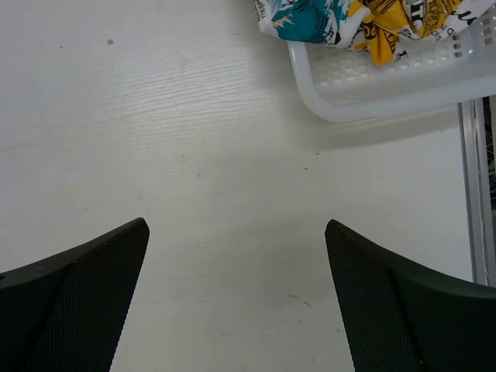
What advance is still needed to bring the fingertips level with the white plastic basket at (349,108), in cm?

About 13 cm along the axis.

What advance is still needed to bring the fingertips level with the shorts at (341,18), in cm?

About 21 cm along the axis.

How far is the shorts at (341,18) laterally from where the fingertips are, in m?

Should be 0.09 m right.

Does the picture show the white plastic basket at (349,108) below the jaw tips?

No.

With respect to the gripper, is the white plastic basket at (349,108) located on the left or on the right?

Hmm, right.

